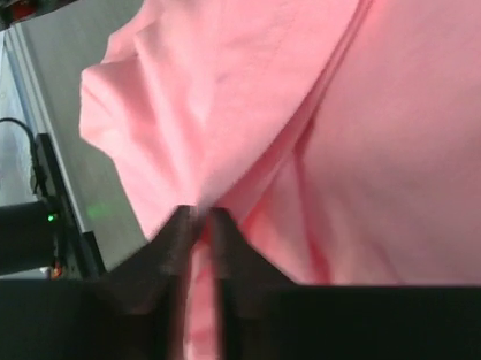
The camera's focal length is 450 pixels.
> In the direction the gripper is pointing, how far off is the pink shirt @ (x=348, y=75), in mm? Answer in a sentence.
The forward offset of the pink shirt @ (x=348, y=75) from the gripper's fingertips along the tool axis is 30 mm.
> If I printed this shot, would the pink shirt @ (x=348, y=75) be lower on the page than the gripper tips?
No.
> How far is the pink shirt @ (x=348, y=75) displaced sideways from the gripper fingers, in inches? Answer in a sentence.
The lateral move that lines the hand up with the pink shirt @ (x=348, y=75) is 1.9 in right.
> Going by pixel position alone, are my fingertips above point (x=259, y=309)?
Yes.
